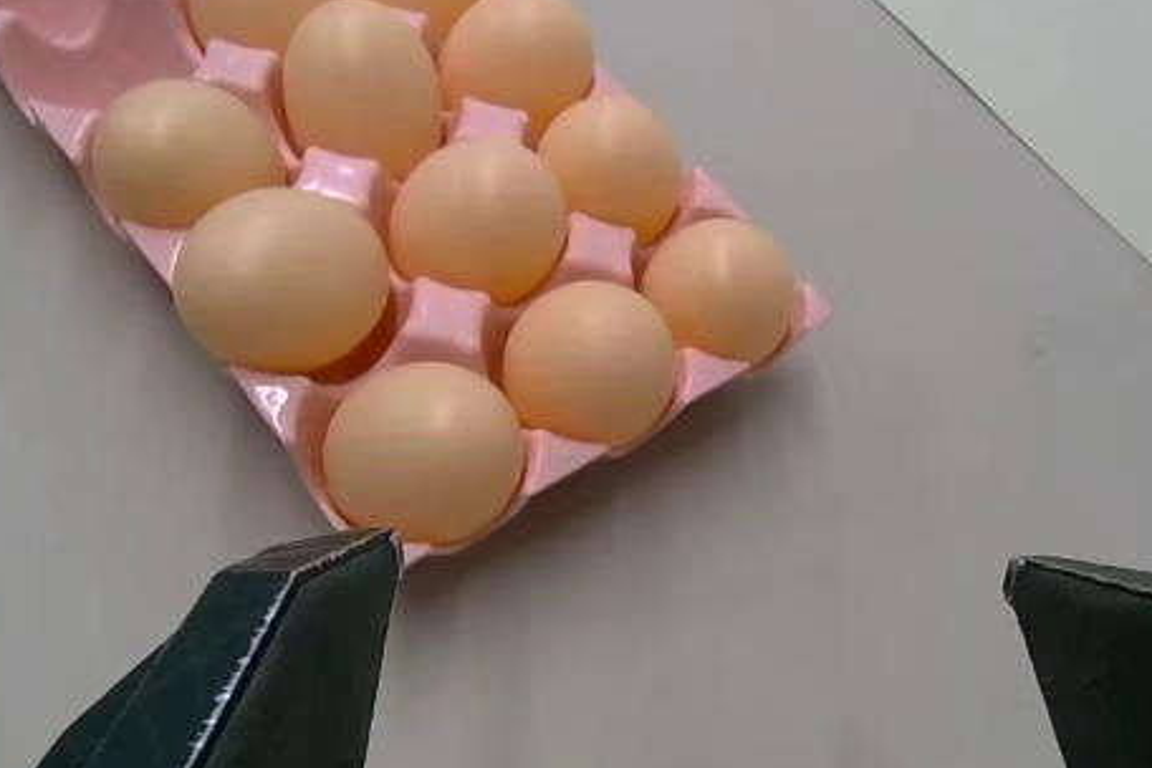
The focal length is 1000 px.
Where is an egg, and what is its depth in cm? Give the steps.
Pixel: (284, 266)
Edge pixels: (173, 281), (387, 281)
Span in the image = 387 − 173 = 214 px
True span ≈ 4.4 cm
Depth = focal length × true span ÷ span in the image = 1000 × 4.4 ÷ 214 = 20.6 cm
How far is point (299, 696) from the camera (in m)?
0.071
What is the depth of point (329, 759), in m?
0.079
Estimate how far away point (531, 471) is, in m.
0.211
